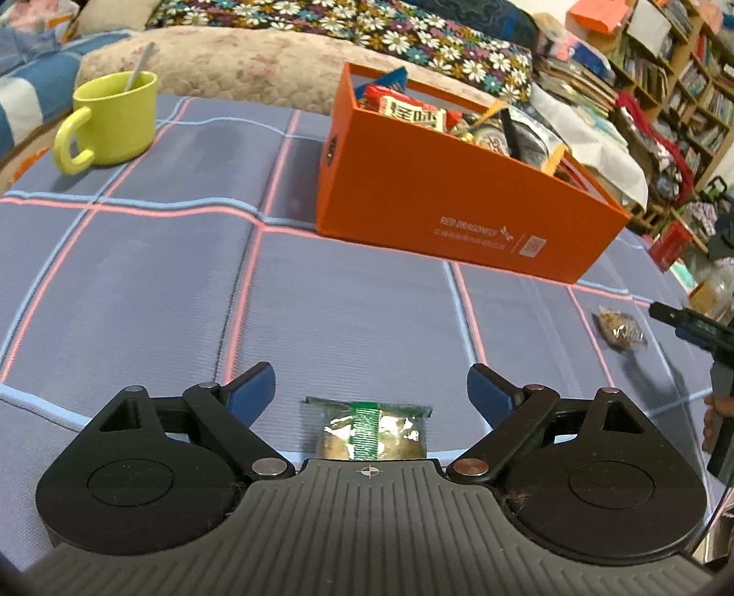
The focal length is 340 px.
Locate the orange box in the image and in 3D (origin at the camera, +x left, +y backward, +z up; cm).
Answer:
(459,202), at (-6.2, -24.2, 6.3)

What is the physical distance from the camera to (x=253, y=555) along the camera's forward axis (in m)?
0.036

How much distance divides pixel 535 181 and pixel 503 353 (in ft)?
0.431

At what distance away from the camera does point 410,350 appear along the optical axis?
212 mm

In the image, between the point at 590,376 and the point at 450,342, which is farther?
the point at 590,376

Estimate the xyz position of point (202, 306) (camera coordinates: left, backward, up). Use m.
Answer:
(0.101, -0.183, -0.011)

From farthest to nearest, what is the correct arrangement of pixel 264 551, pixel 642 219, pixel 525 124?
pixel 642 219 > pixel 525 124 > pixel 264 551

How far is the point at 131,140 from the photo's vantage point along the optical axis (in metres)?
0.238

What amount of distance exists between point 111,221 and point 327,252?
6.84 inches

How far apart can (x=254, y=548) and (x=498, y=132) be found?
0.954ft

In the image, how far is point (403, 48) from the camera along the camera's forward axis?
3.257 ft

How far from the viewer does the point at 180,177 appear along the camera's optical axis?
0.253 metres

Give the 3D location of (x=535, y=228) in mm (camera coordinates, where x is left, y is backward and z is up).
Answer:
(-137, -267, 51)

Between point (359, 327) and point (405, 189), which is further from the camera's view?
point (405, 189)

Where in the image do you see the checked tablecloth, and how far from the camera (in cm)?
(138, 284), 17.6 cm

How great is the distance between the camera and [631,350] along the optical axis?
11.72 inches

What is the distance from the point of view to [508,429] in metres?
0.075

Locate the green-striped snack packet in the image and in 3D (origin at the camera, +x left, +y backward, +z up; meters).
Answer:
[369,433], at (0.002, -0.144, -0.066)

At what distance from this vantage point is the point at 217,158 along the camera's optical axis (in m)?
0.287

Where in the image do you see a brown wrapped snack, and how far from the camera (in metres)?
(618,324), 0.281 metres
